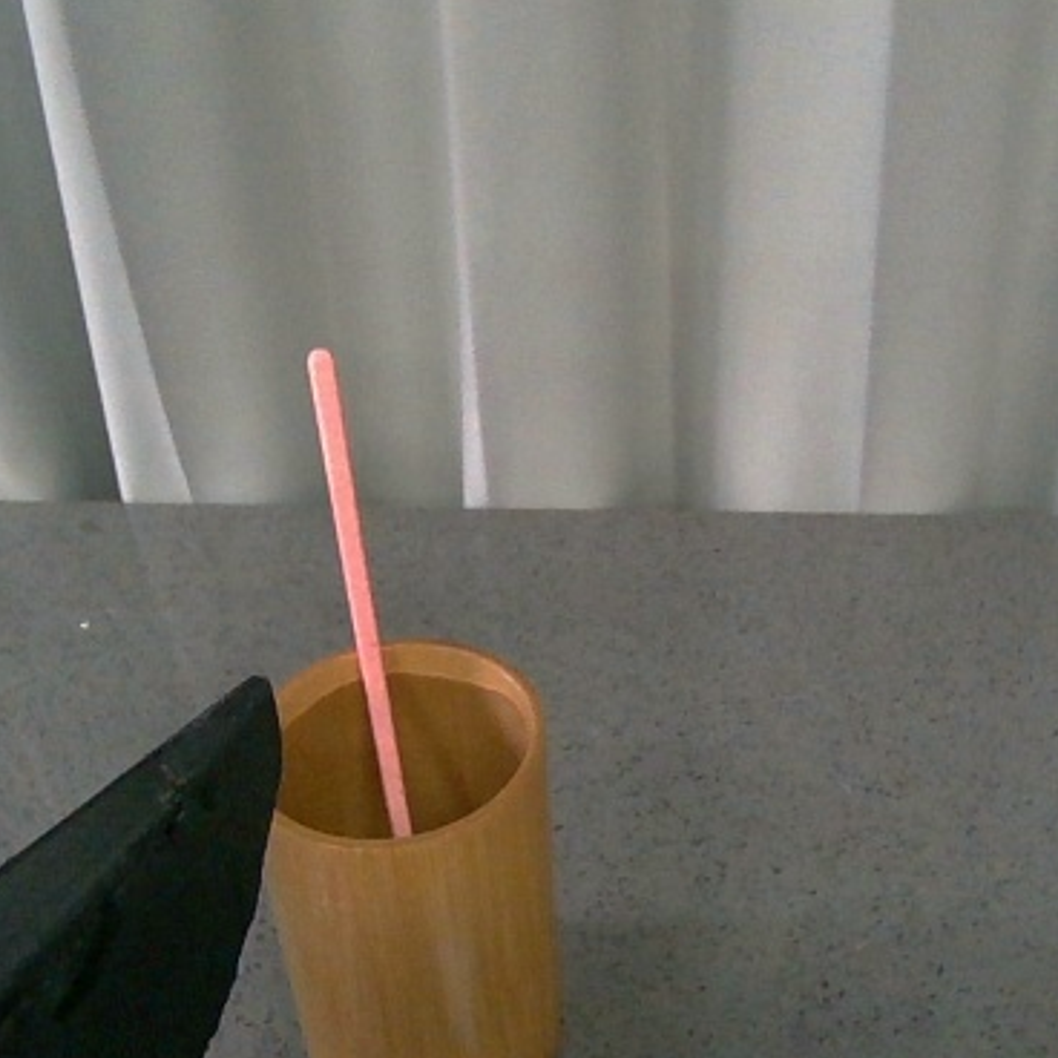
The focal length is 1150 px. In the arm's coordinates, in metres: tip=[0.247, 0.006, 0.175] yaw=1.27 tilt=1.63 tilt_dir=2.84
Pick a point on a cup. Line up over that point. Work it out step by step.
Cup: at (418, 941)
Spot straight below the gripper: below the image
Error right in the image ≈ -0.067 m
Error up in the image ≈ 0.125 m
Image right, in the arm's axes = (cos(yaw), sin(yaw)) = (cos(1.27), sin(1.27)) = (0.296, 0.955)
Image up, in the arm's axes = (-sin(yaw), cos(yaw)) = (-0.955, 0.296)
Move = error right * image right + error up * image up = -0.067 * (0.296, 0.955) + 0.125 * (-0.955, 0.296) = (-0.139, -0.027) m
Target = tip + move = (0.247, 0.006) + (-0.139, -0.027) = (0.108, -0.021) m
Length of the move = sqrt((-0.139)^2 + (-0.027)^2) = 0.142 m
Lined up before the move (within 0.02 m)? 0.142 >= 0.02, so no
